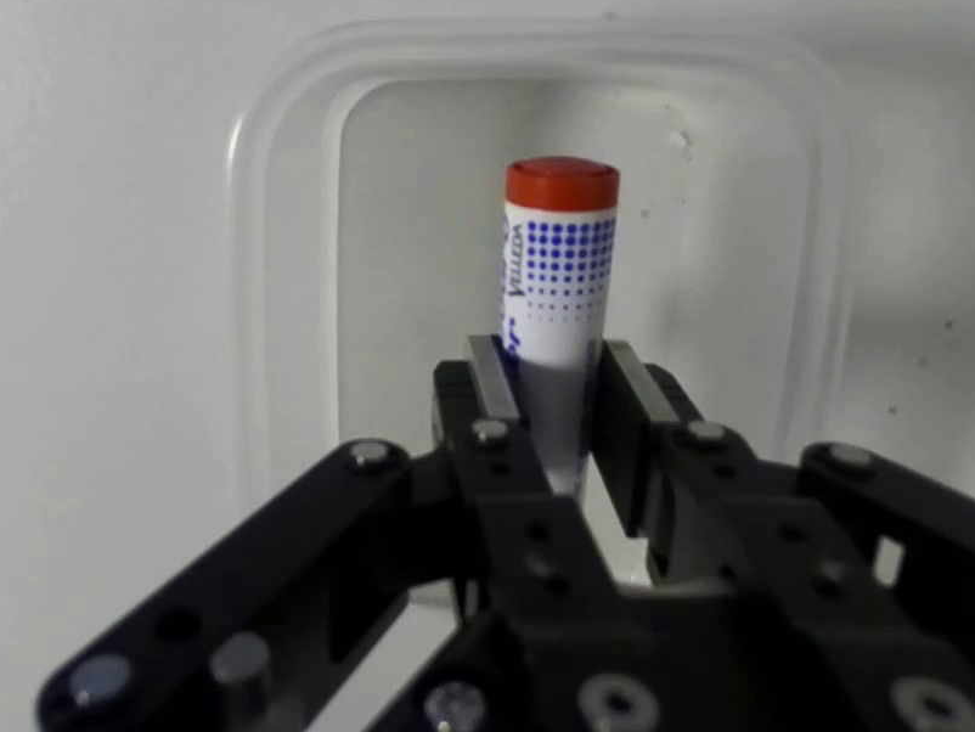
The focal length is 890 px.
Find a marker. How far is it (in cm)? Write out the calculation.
Position in the image: (562, 189)
Edge pixels: (501, 324), (602, 328)
Apparent size = sqrt((602 - 501)^2 + (328 - 324)^2) = 101 px
Actual size: about 1.8 cm
Depth = focal length * actual size / apparent size = 890 * 1.8 / 101 = 15.9 cm
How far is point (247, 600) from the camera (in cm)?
9.4
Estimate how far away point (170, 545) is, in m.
0.247
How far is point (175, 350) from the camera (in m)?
0.229
